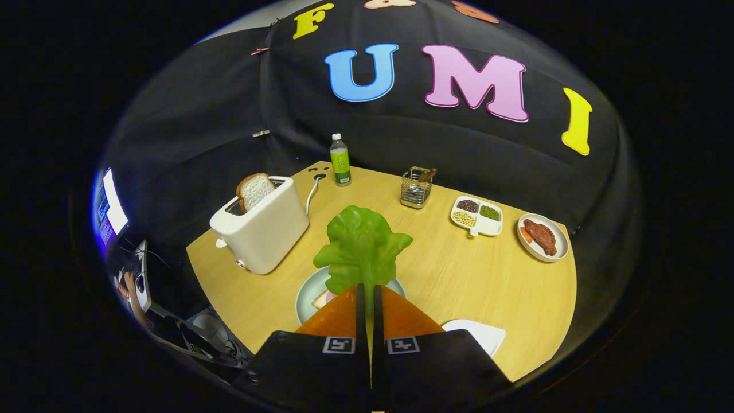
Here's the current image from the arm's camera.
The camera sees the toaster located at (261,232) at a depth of 32 centimeters.
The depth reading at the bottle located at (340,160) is 62 centimeters.
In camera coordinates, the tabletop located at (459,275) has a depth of 35 centimeters.
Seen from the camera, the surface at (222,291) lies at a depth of 31 centimeters.
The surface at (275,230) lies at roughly 36 centimeters from the camera.
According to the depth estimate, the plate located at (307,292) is 30 centimeters from the camera.
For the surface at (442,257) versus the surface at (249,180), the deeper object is the surface at (442,257).
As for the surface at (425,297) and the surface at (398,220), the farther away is the surface at (398,220).
